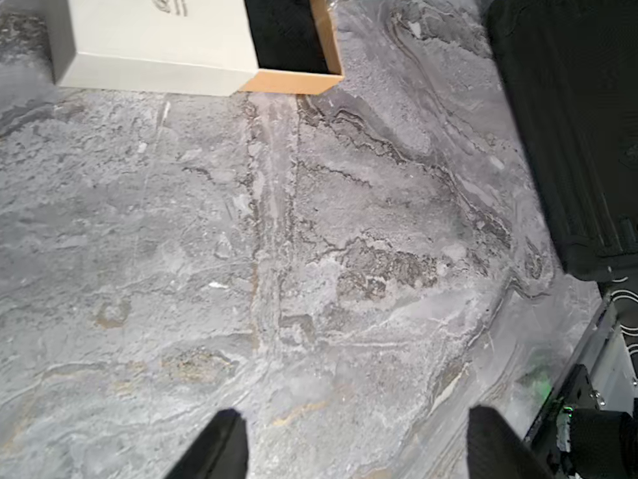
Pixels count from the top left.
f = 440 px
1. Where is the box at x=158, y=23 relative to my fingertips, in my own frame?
Left by 0.097 m; up by 0.059 m; forward by 0.160 m
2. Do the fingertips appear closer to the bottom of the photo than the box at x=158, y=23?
Yes
